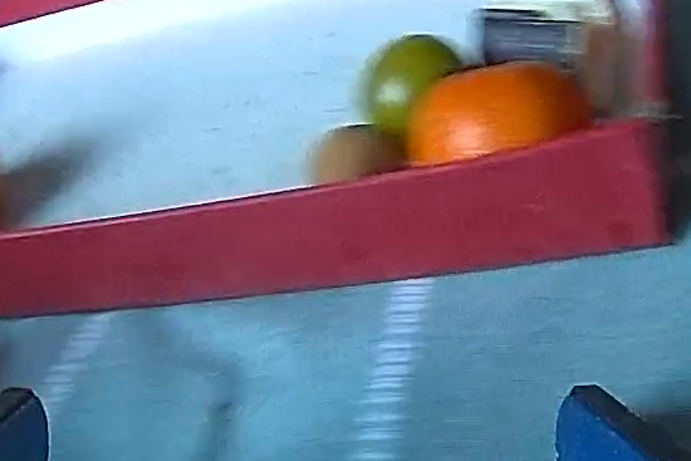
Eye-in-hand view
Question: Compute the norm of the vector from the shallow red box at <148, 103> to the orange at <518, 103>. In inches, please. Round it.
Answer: 7 in

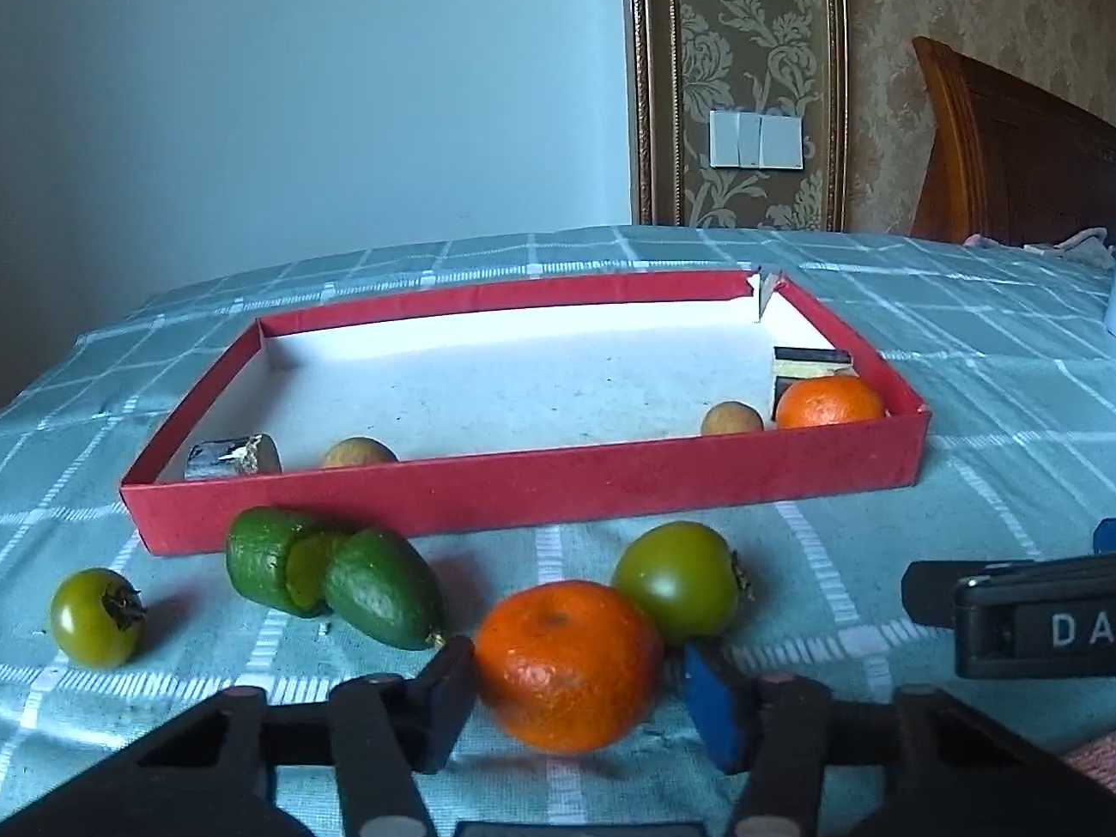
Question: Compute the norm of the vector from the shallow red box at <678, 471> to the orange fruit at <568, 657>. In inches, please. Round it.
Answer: 4 in

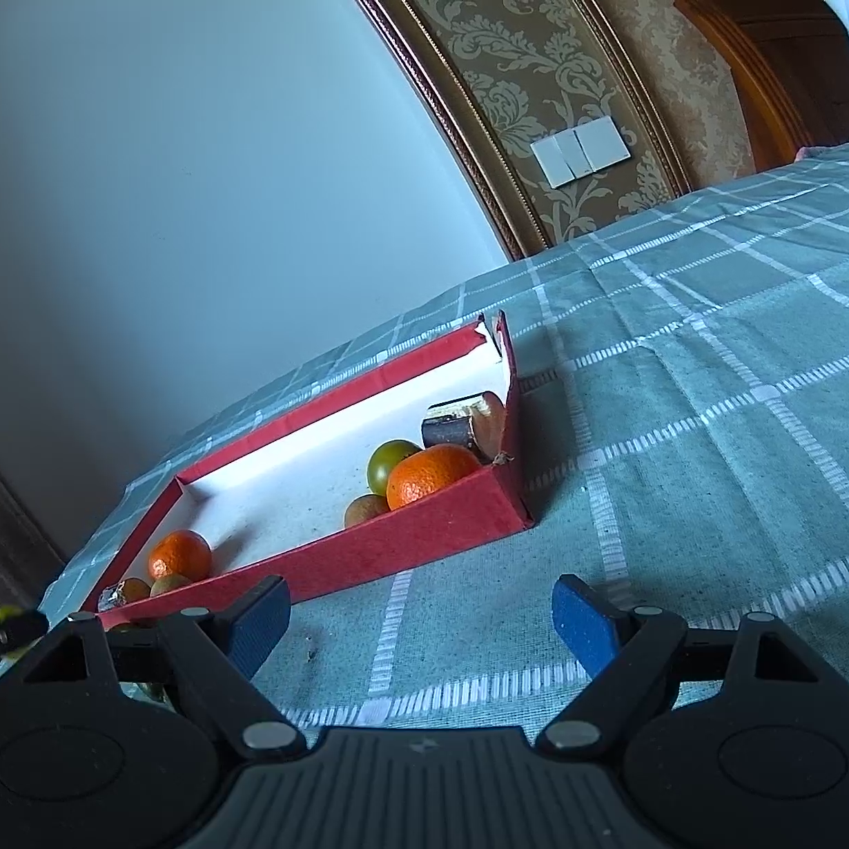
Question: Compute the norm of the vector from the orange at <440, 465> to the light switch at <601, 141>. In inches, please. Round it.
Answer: 33 in

